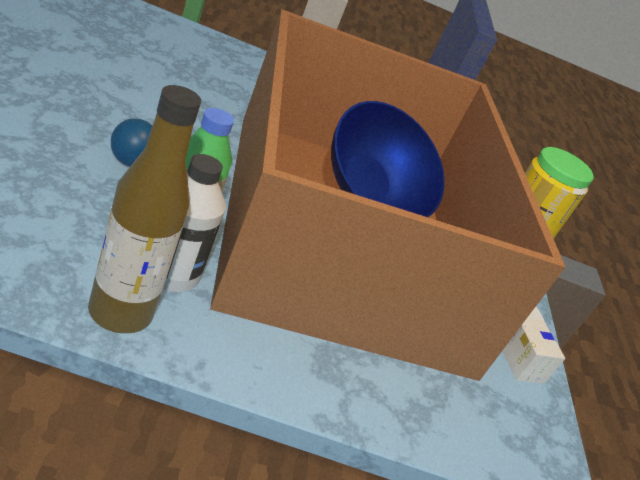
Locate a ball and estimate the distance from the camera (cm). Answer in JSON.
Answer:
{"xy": [130, 139], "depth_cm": 79.9}

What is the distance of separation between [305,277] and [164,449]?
99.4cm

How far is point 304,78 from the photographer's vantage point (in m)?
0.974

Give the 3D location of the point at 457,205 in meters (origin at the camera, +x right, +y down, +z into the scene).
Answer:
(0.181, -0.045, 0.938)

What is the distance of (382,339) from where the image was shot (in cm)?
73.0

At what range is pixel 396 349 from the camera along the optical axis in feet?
2.425

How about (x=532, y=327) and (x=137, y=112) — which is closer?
(x=532, y=327)

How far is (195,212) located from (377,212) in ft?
0.543

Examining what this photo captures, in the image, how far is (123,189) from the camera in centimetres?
56.4

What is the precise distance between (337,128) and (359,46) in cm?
19.6

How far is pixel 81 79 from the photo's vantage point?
0.947 m

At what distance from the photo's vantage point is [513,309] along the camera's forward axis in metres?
0.706

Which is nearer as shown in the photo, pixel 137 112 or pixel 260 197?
pixel 260 197

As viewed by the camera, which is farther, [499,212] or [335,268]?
[499,212]

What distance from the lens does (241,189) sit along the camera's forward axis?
2.449ft

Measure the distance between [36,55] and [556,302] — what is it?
1.640m

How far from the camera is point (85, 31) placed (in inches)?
41.46

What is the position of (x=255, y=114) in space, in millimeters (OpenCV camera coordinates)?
(-77, -149, 846)
